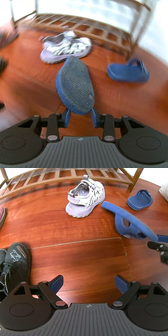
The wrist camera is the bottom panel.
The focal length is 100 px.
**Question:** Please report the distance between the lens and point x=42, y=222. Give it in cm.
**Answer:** Roughly 27.8 cm.

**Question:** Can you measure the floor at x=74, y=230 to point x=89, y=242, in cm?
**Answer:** Roughly 5.6 cm.

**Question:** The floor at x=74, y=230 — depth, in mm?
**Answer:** Roughly 273 mm.

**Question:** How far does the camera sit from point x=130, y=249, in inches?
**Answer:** Roughly 10.5 in.

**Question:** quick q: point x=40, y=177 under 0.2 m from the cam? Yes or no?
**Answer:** No.

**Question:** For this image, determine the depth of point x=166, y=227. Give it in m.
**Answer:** Roughly 0.321 m.

